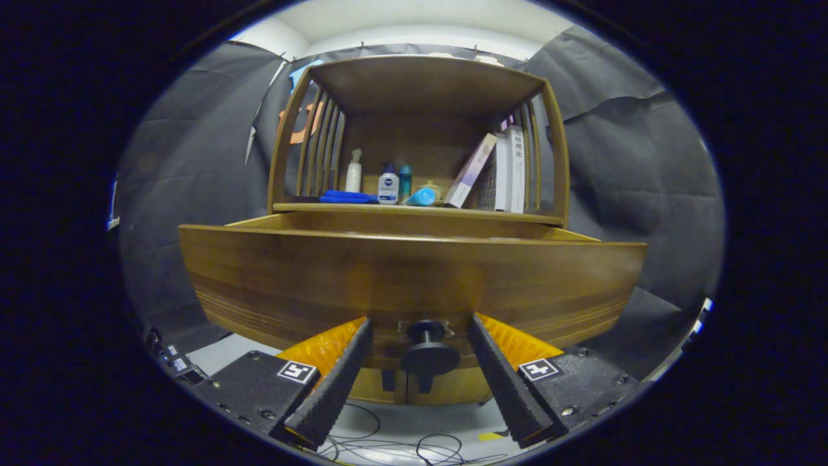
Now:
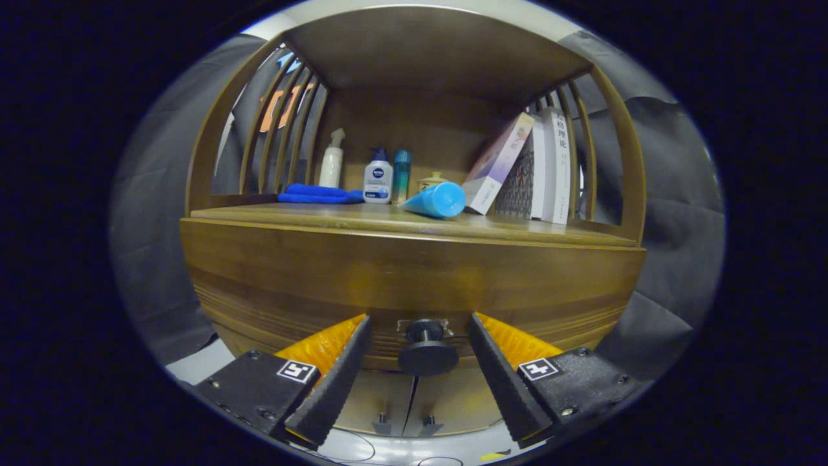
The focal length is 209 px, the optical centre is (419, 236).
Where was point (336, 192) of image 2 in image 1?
[361, 195]
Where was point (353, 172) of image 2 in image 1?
[370, 181]
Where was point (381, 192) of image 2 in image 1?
[391, 196]
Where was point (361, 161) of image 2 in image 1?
[375, 173]
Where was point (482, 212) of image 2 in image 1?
[461, 209]
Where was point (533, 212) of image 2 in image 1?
[496, 206]
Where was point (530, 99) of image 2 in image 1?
[503, 117]
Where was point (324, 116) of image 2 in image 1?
[345, 136]
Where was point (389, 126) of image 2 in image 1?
[394, 145]
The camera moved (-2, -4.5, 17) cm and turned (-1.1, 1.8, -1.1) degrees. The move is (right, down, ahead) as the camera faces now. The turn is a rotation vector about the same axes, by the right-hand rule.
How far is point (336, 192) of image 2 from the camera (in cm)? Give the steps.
Same point in image 1: (361, 195)
Lens distortion: too large to triangulate
Estimated depth ≈ 32.3 cm
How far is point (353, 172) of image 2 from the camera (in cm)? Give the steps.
Same point in image 1: (370, 181)
Lens distortion: too large to triangulate
Estimated depth ≈ 44.5 cm
